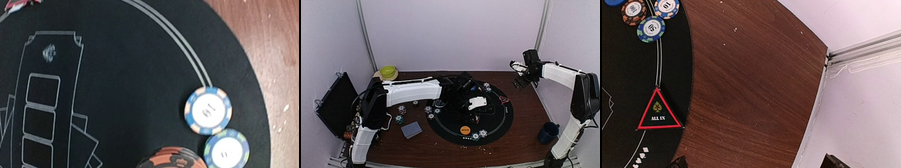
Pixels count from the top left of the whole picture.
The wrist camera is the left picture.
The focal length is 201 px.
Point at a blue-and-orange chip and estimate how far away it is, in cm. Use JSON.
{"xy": [208, 110], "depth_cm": 16.5}
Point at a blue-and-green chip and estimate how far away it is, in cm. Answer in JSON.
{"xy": [227, 152], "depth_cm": 15.9}
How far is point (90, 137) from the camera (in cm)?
17.7
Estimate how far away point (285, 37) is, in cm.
18.4
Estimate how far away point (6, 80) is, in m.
0.192
